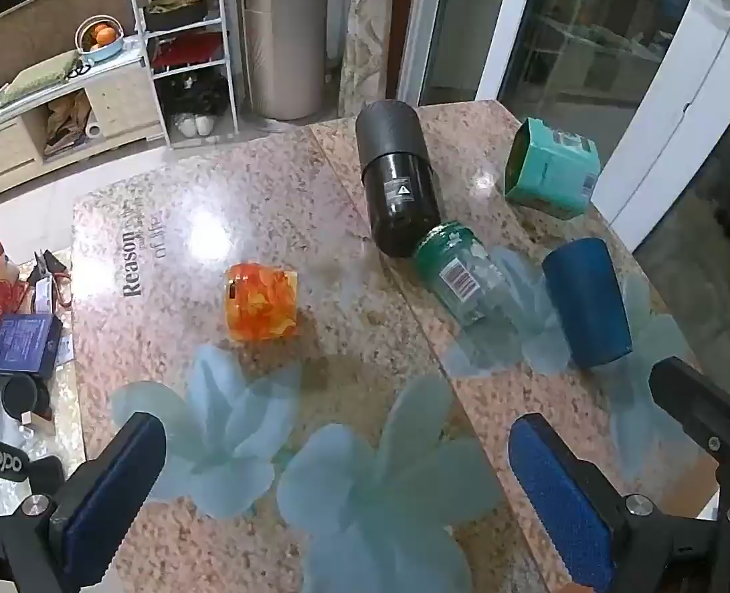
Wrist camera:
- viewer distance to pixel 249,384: 0.33 m
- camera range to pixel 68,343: 0.62 m
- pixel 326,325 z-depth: 0.37 m
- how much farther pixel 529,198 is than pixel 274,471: 0.14 m
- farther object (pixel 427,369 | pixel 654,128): pixel 654,128
